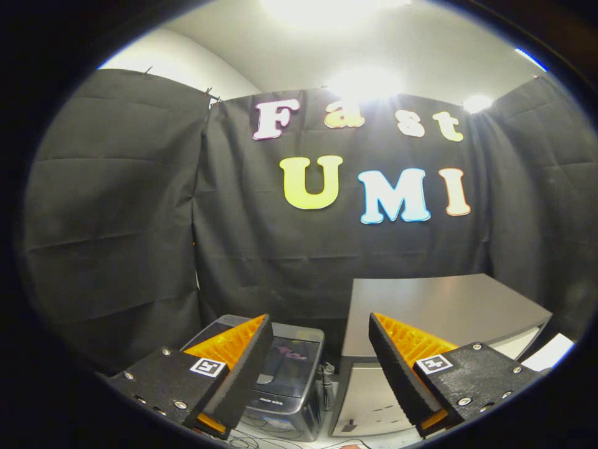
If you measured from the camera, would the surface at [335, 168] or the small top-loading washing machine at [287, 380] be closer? The small top-loading washing machine at [287, 380].
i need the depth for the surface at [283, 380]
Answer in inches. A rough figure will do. 13 in.
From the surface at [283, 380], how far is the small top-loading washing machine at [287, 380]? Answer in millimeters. 9 mm.
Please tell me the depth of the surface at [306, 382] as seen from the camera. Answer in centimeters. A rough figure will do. 32 cm.
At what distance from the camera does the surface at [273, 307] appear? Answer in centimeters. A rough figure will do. 97 cm.
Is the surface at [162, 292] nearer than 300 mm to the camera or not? No.
